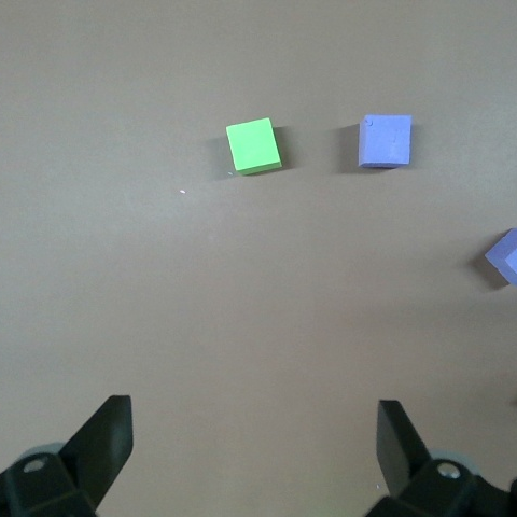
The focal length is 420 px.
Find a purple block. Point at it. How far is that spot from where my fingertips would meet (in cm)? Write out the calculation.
Where the fingertips would meet: at (255, 420), depth ≈ 16.4 cm
Purple block: at (383, 134), depth ≈ 54.5 cm
Ahead = object depth - fingertip depth = 54.5 - 16.4 = 38.1 cm
Right of the fingertips ≈ 14.5 cm
Down from the fingertips ≈ -23.1 cm
Straight-line distance = √(ahead² + right² + down²) = √(38.1² + 14.5² + (-23.1)²) = 46.9 cm
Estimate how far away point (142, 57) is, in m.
0.603
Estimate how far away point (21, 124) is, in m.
0.621
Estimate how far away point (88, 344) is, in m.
0.656
